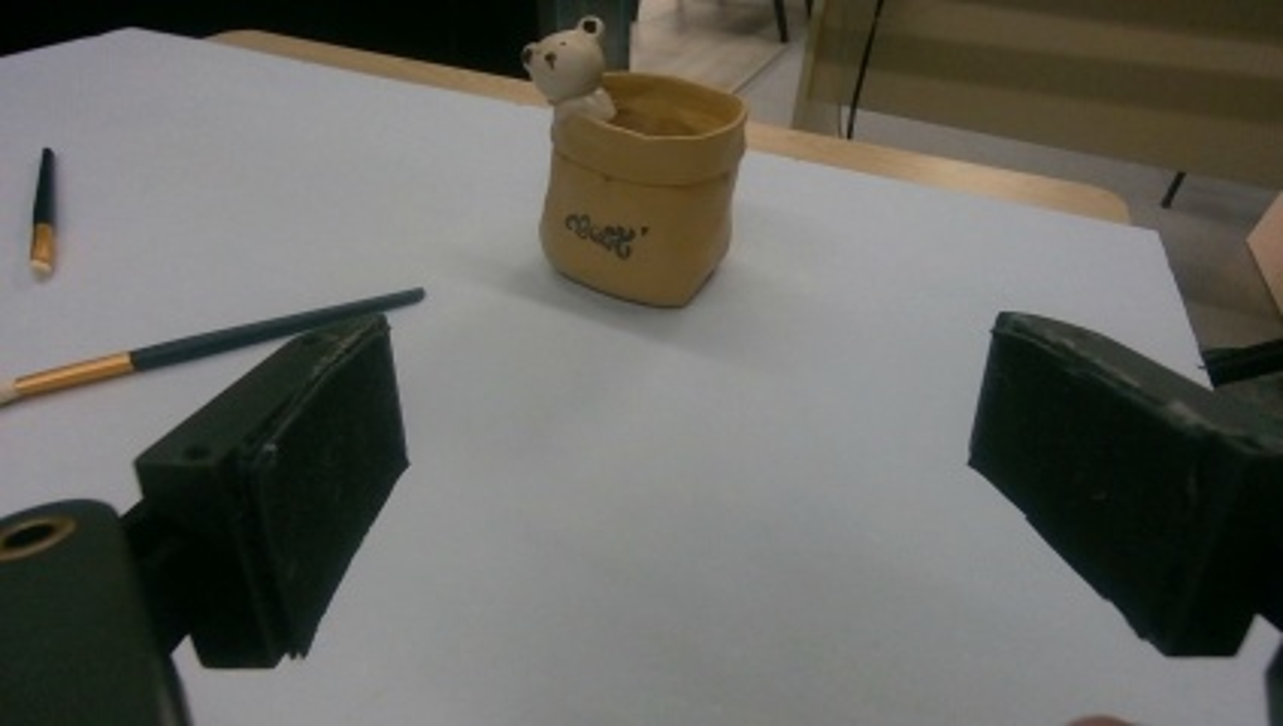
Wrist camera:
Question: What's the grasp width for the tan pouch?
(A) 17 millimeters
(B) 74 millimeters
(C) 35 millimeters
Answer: B

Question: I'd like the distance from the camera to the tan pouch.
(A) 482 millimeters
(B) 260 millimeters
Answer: B

